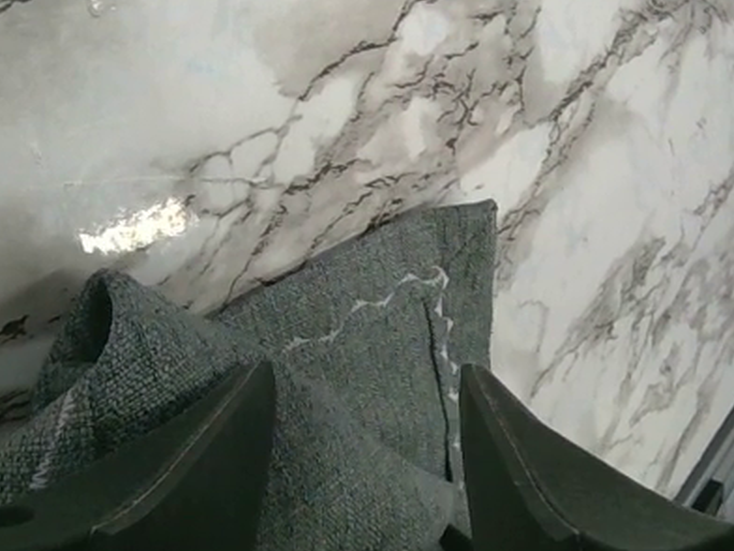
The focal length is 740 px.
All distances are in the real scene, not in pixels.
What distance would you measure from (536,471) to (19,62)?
4.20 inches

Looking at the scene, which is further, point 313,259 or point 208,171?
point 313,259

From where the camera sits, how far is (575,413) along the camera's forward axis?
33.3 cm

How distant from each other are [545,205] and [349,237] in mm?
106

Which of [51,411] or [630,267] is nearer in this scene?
[51,411]

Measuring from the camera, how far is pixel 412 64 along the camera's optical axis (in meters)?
0.201

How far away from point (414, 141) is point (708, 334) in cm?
34.4

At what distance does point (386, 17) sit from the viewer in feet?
0.624

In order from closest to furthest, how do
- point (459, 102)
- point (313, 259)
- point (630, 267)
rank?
point (313, 259)
point (459, 102)
point (630, 267)

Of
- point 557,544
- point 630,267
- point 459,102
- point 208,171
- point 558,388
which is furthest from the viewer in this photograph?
point 630,267

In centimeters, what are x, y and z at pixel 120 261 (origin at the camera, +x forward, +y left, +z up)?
(14.8, 4.9, 0.3)

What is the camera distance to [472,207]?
228mm

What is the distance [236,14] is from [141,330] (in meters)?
0.070

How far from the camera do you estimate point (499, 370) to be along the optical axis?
270mm

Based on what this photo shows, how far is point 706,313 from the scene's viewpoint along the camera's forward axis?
45.6 cm

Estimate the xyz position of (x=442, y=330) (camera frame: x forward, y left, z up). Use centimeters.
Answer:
(23.1, -2.4, -1.7)

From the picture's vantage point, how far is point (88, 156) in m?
0.139

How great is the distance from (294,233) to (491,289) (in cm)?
8.8

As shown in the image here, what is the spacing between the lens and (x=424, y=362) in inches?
8.93

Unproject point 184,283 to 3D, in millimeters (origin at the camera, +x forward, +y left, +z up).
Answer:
(160, 39, -2)

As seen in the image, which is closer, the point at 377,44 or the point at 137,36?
the point at 137,36

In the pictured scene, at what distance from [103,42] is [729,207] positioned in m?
0.416

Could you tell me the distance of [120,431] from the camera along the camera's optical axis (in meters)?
0.131
